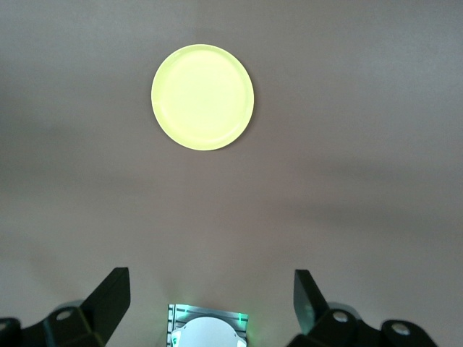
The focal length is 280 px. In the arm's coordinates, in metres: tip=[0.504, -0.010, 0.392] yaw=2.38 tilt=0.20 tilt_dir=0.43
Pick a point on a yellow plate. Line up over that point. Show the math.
Yellow plate: at (201, 90)
Where the gripper would land: (240, 145)
Gap right in the picture ≈ -0.070 m
Gap up in the picture ≈ 0.103 m
Picture right, in the arm's axes = (cos(yaw), sin(yaw)) = (cos(2.38), sin(2.38)) = (-0.724, 0.690)
Picture up, in the arm's axes = (-sin(yaw), cos(yaw)) = (-0.690, -0.724)
Move = gap right × picture right + gap up × picture up = -0.070 × (-0.724, 0.690) + 0.103 × (-0.690, -0.724) = (-0.020, -0.123) m
Target = tip + move = (0.504, -0.010) + (-0.020, -0.123) = (0.484, -0.133) m
Distance to move = √((-0.020)² + (-0.123)²) = 0.125 m
Lined up before moving (within 0.02 m)? 0.125 ≥ 0.02, so no
